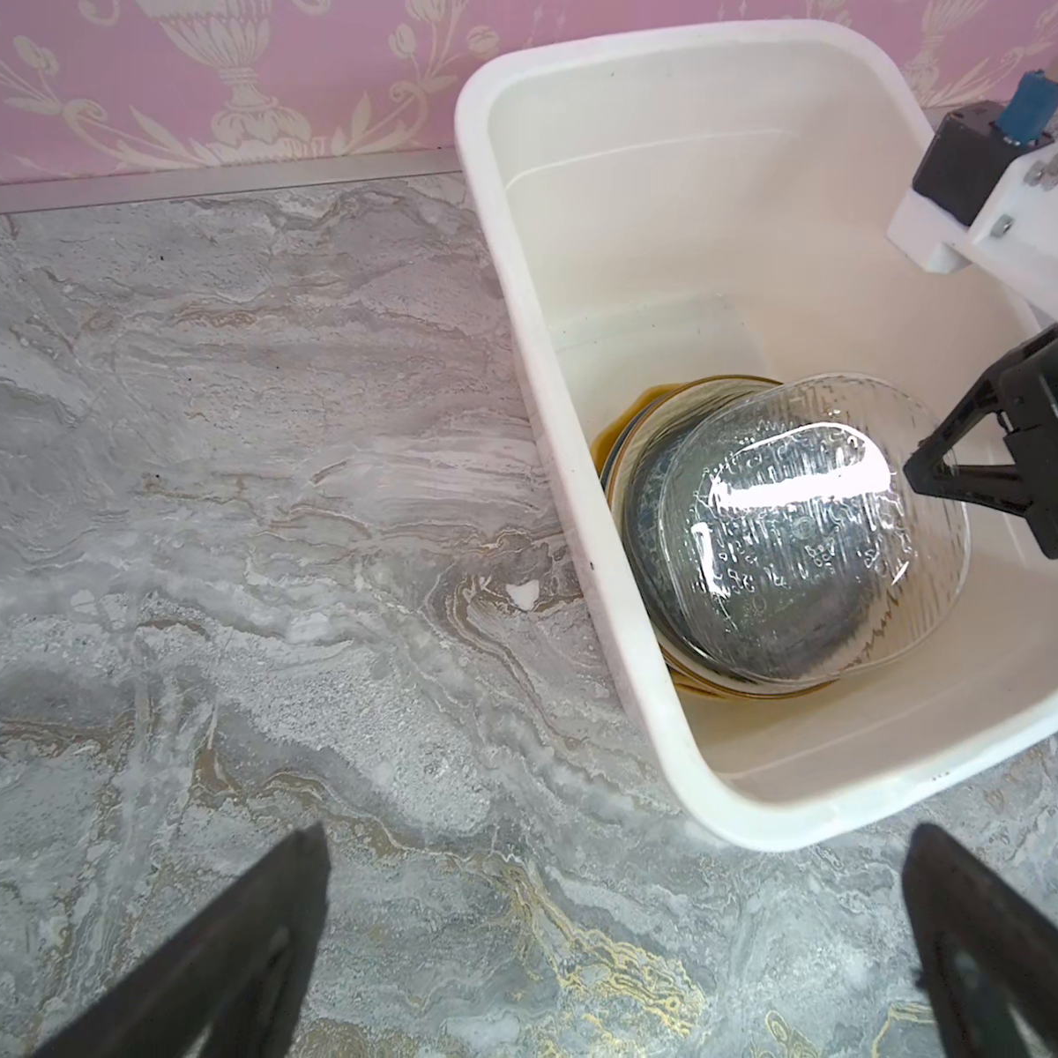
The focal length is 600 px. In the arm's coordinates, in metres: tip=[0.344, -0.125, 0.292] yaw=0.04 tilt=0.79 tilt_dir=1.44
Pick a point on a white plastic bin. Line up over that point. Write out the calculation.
White plastic bin: pixel (509, 230)
Where the gripper would land: (533, 761)
Gap right in the image ≈ -0.024 m
Gap up in the image ≈ 0.200 m
Image right, in the arm's axes = (cos(yaw), sin(yaw)) = (cos(0.04), sin(0.04)) = (0.999, 0.040)
Image up, in the arm's axes = (-sin(yaw), cos(yaw)) = (-0.040, 0.999)
Move = gap right × image right + gap up × image up = -0.024 × (0.999, 0.040) + 0.200 × (-0.040, 0.999) = (-0.032, 0.199) m
Target = tip + move = (0.344, -0.125) + (-0.032, 0.199) = (0.312, 0.074) m
Distance to move = √((-0.032)² + 0.199²) = 0.202 m
Lined up before the move (within 0.02 m)? 0.202 ≥ 0.02, so no
